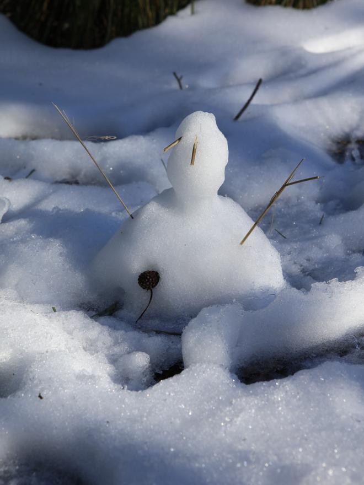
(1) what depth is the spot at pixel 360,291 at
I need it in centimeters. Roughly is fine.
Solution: About 78 centimeters
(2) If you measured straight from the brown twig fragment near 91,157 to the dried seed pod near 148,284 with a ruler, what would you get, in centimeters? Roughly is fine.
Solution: About 13 centimeters
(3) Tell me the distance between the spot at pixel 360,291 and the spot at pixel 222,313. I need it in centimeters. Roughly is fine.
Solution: About 13 centimeters
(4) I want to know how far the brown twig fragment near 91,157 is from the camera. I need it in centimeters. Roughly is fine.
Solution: About 76 centimeters
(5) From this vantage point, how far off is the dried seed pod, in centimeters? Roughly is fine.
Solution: About 77 centimeters
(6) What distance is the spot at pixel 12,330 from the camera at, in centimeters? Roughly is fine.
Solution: About 74 centimeters
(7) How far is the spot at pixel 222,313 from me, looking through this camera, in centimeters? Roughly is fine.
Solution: About 75 centimeters
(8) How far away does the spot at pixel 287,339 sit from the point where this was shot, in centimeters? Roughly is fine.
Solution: About 76 centimeters
